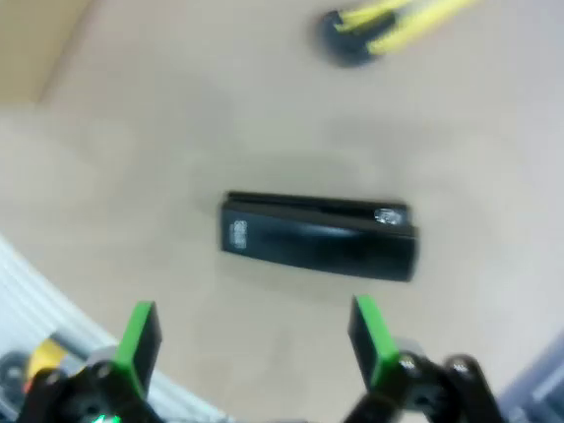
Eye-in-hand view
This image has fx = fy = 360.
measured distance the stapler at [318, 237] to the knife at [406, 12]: 14.8cm.
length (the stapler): 11.2cm.
